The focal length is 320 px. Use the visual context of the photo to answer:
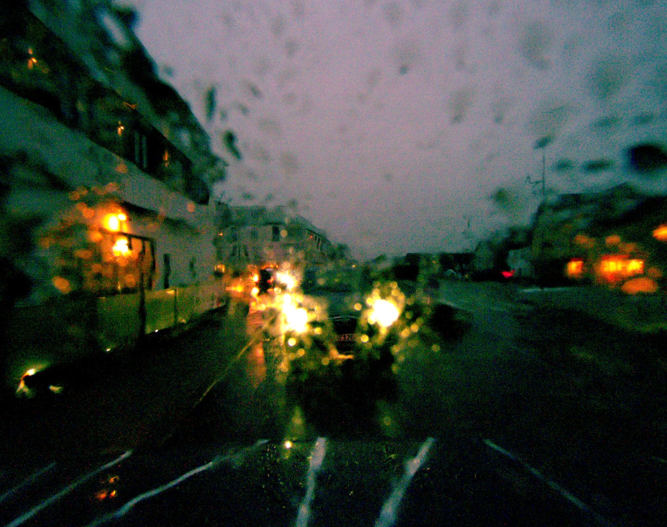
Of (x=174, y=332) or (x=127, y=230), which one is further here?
(x=127, y=230)

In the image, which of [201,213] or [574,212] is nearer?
[201,213]

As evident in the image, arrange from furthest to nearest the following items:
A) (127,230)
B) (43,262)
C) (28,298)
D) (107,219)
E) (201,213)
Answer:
(201,213) → (127,230) → (107,219) → (43,262) → (28,298)

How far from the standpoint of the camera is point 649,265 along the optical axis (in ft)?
97.9

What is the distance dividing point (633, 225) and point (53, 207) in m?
42.5

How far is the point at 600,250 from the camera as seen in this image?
34630 millimetres

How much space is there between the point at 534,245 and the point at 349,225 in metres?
57.6

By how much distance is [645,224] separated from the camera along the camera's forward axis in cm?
3026

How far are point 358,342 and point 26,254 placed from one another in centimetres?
631

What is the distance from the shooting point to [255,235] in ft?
179

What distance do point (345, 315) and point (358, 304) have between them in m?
0.26

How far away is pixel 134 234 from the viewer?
949 centimetres

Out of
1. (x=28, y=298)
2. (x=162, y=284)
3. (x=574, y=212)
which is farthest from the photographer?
(x=574, y=212)

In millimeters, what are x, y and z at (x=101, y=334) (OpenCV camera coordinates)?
(-3475, 1061, 4668)

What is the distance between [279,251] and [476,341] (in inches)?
1868

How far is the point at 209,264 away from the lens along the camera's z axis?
16732 mm

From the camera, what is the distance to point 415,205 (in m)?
8.83

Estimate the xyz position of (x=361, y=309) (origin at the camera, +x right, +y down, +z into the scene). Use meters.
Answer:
(0.43, 0.73, 5.08)

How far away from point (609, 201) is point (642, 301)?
30105mm

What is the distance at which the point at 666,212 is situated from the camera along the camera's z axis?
97.6 feet

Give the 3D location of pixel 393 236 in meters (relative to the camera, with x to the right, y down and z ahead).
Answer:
(1.63, -0.72, 9.02)

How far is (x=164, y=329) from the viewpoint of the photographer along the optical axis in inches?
257
